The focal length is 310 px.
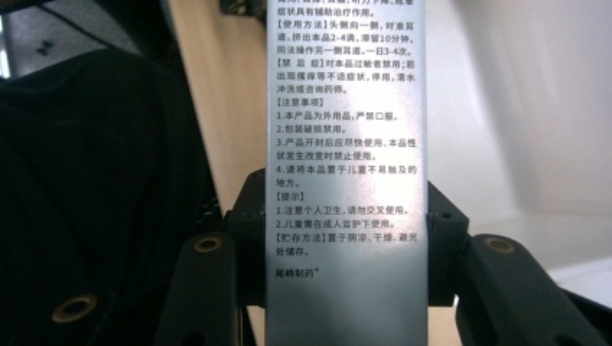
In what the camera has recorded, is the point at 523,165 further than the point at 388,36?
Yes

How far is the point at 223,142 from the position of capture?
11.81 inches

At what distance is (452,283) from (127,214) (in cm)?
31.8

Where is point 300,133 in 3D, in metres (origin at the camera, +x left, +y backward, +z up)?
(0.001, -0.076, 0.009)

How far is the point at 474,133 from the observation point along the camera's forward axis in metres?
0.289

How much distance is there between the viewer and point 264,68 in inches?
11.95

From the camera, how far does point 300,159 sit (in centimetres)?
7.5

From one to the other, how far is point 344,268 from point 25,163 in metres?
0.357

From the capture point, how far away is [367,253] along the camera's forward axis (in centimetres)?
7.4

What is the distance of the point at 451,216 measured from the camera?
0.256 feet

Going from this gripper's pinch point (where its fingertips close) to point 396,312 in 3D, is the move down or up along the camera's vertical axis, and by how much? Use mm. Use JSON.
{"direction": "down", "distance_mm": 26}

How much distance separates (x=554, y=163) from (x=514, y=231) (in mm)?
72

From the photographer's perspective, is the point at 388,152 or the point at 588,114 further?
the point at 588,114

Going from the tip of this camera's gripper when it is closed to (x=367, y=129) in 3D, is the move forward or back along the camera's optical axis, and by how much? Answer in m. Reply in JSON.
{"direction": "back", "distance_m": 0.036}

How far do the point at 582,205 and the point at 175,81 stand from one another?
42.3cm

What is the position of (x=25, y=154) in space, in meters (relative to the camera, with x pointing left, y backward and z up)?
(0.270, -0.300, 0.017)

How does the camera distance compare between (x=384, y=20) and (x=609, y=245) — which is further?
(x=609, y=245)

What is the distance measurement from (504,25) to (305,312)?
336 millimetres

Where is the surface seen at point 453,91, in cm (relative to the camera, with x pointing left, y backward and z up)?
(-13.9, -29.3, 7.6)

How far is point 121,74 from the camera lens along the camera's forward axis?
344 millimetres

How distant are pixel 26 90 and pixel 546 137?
522 millimetres

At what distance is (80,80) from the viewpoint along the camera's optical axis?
33.6cm

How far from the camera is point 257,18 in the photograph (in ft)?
0.916

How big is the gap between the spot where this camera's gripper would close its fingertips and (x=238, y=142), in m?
0.203

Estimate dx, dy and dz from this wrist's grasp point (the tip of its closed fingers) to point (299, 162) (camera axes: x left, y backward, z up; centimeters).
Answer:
(1.0, 3.7, 0.9)
